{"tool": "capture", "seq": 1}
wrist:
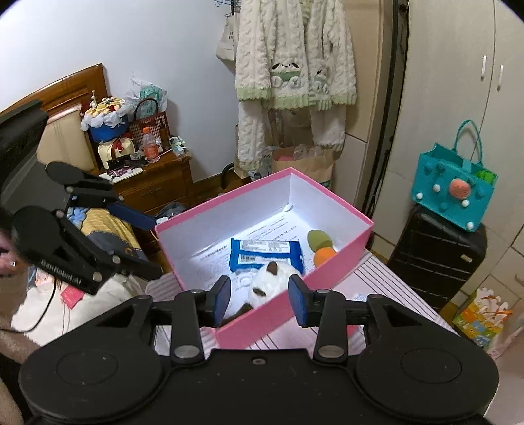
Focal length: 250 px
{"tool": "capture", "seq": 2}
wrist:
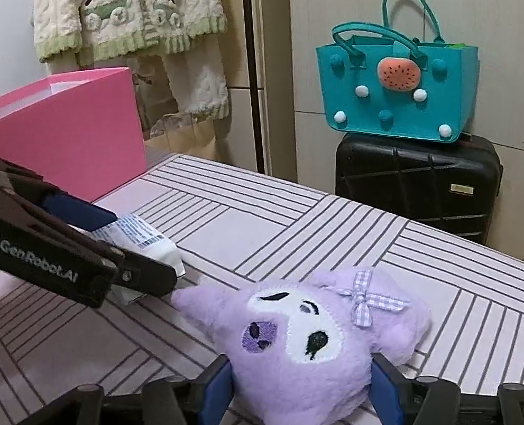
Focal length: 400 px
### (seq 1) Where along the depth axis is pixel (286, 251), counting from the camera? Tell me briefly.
43 centimeters.

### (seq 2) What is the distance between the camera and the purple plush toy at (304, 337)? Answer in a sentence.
I'd say 14 centimeters.

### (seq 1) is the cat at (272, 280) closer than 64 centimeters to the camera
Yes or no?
Yes.

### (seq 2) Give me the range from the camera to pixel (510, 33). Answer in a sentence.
It's about 68 centimeters away.

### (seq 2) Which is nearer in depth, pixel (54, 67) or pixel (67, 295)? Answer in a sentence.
That's pixel (67, 295).

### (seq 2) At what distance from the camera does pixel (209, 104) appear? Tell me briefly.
125 centimeters.

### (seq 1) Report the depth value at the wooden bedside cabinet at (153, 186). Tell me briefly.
Maybe 105 centimeters.

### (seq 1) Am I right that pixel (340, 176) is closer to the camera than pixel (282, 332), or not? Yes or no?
No.

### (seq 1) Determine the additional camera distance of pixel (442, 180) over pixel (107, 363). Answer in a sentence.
The gap is 57 centimeters.

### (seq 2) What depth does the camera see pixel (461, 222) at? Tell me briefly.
72 centimeters.

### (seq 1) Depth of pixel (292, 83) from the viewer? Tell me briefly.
Looks like 80 centimeters.

